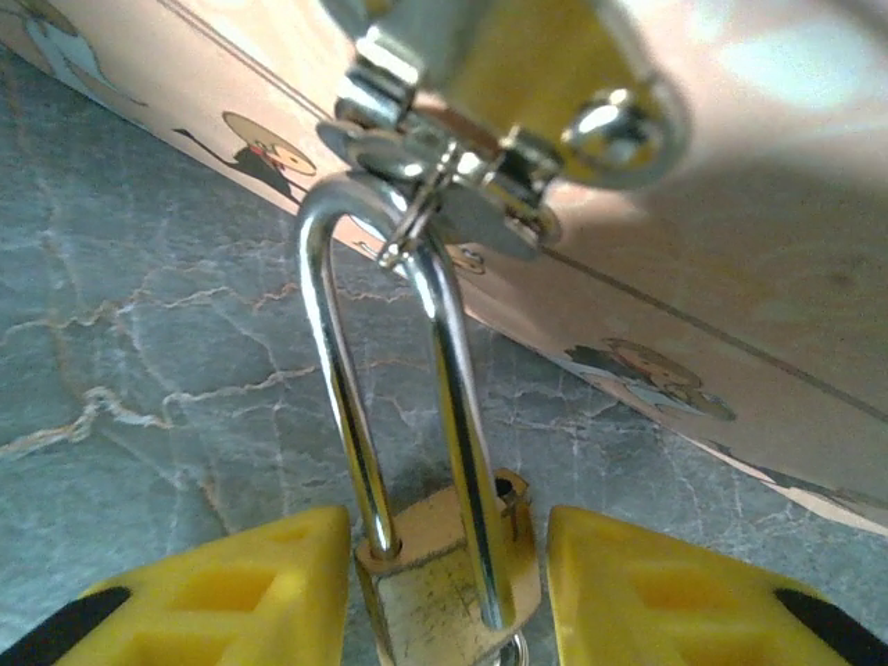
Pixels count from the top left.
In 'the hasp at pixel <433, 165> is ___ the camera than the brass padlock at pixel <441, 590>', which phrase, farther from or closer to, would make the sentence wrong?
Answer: Farther from.
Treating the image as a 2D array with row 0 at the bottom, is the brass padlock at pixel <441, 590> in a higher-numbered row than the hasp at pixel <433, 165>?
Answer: No.
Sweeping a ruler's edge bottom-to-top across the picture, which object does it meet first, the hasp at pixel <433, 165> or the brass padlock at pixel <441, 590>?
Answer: The brass padlock.
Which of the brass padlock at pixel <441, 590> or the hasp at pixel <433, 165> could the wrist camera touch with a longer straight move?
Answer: The brass padlock.
